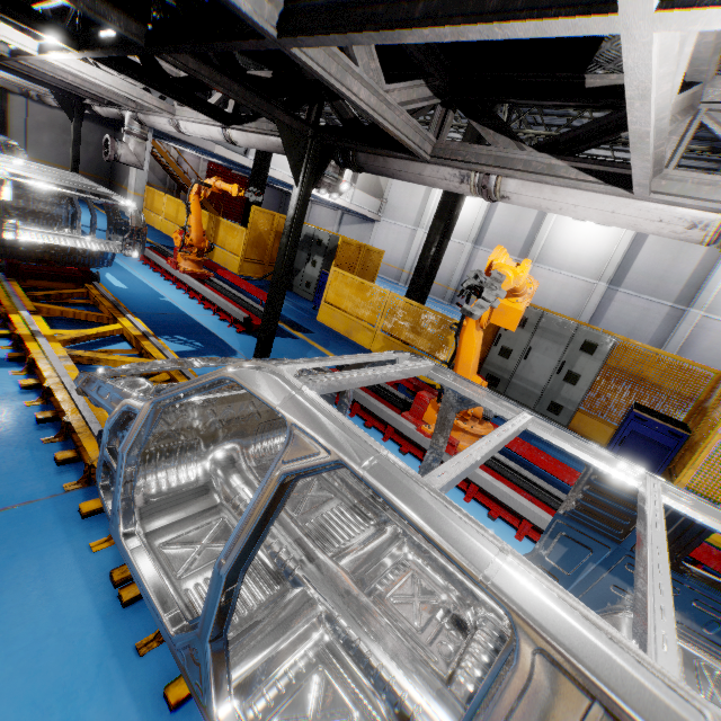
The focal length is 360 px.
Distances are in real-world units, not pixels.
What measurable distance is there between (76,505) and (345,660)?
224 cm

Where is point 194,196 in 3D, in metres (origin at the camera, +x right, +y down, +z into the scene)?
(-3.60, -3.55, 7.80)

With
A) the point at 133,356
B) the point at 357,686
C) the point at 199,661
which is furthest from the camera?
the point at 133,356

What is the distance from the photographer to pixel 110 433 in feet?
6.68

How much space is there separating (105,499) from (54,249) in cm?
577

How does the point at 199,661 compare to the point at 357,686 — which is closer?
the point at 199,661

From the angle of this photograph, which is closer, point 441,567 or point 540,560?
point 540,560

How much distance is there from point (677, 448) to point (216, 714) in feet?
23.8

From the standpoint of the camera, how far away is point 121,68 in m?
4.72

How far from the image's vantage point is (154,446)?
2441 mm

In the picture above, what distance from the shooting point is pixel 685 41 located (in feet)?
5.12

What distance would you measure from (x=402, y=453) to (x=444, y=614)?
2.41 metres

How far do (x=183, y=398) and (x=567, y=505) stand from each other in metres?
2.27

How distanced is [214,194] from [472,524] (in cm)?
879

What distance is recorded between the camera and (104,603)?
2174 mm

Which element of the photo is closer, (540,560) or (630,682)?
(630,682)

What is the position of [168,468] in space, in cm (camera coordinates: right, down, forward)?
(-140, 78, 262)

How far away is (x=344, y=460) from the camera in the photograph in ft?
3.85

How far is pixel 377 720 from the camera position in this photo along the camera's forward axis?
5.87 feet

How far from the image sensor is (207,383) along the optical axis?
1.66m

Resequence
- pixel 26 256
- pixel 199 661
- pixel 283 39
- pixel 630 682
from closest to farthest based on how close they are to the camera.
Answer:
pixel 630 682, pixel 199 661, pixel 283 39, pixel 26 256

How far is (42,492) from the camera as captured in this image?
2701 millimetres

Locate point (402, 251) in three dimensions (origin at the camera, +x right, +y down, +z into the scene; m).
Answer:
(3.13, -8.06, 26.73)
